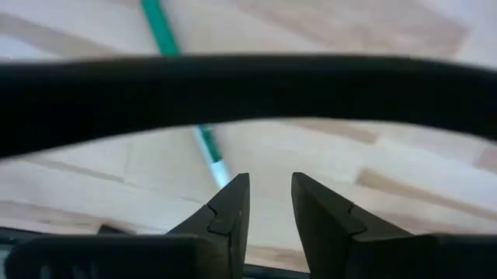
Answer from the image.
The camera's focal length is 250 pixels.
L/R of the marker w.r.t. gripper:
left
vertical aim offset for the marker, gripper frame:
up: 3 in
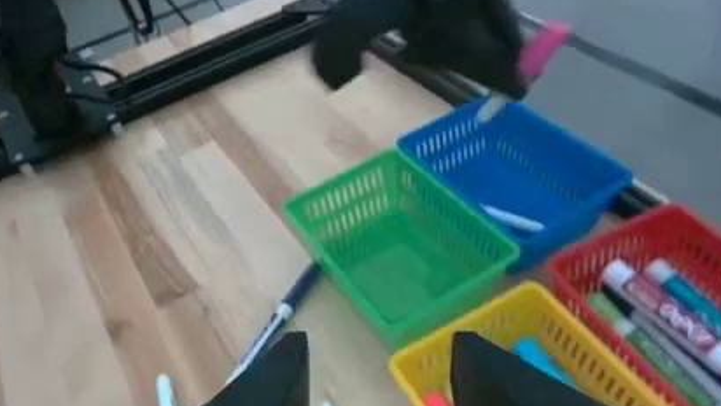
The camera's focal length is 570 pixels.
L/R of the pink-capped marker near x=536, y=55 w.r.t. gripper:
right
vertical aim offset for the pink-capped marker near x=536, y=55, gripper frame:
up: 2 in
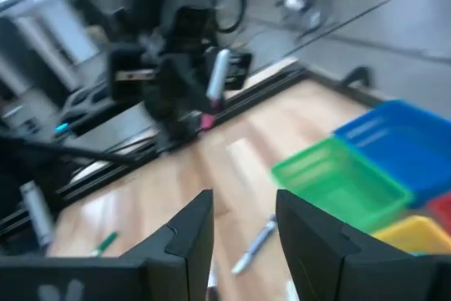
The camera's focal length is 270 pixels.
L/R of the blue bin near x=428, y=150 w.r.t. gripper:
right
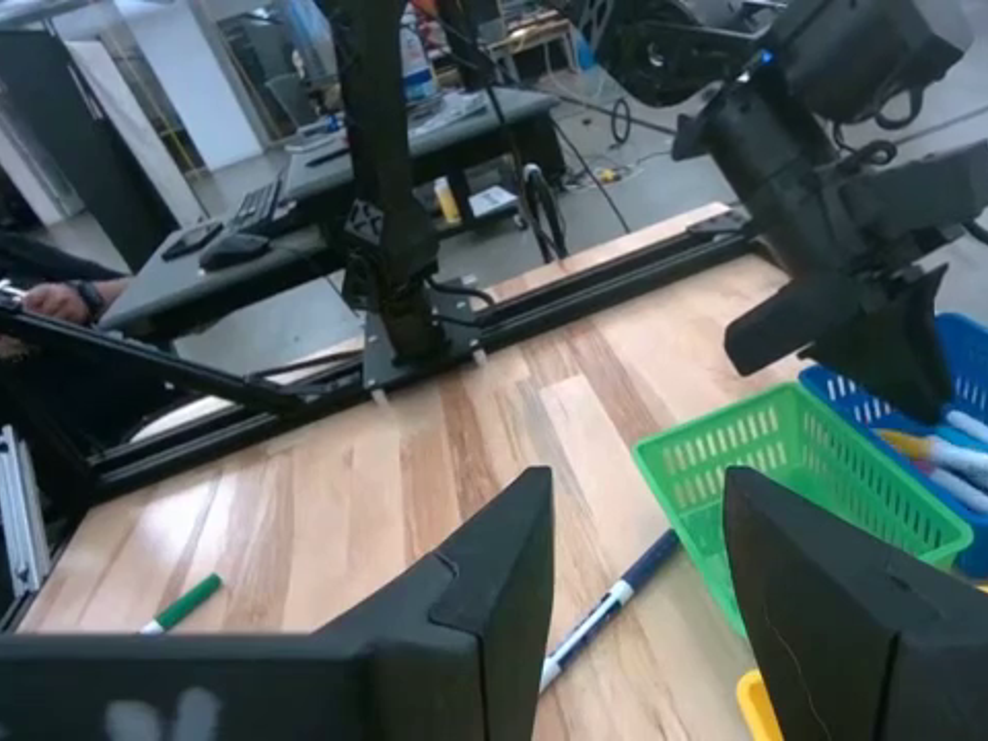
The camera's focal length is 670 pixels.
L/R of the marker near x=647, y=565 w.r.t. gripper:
right
